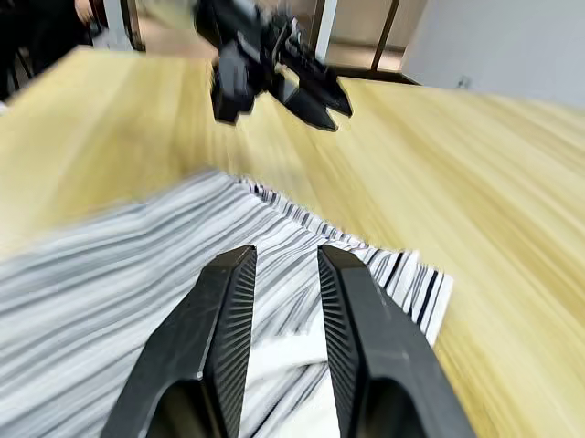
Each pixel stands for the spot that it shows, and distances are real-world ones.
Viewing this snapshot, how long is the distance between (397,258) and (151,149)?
271 millimetres

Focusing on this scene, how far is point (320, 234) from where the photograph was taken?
22.6 cm

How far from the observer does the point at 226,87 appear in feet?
0.695

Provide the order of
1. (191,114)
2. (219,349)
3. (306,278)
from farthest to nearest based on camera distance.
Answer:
1. (191,114)
2. (306,278)
3. (219,349)

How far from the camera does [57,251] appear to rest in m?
0.173

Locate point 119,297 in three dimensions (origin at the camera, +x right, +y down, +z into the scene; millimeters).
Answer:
(-98, 35, 159)

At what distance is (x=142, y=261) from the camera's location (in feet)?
0.590

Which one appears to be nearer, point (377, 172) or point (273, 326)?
point (273, 326)

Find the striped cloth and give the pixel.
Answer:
(138,265)

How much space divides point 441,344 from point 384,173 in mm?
212

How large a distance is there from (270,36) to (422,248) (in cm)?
22.5

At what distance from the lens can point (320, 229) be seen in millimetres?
231

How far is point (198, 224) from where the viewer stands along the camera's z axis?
0.213 m

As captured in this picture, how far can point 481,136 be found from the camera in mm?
461

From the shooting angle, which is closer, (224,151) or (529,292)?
(529,292)

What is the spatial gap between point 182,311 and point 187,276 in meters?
0.122

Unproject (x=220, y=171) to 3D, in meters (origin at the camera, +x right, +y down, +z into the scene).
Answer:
(-0.072, -0.065, 0.281)

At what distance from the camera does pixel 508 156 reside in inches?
16.53
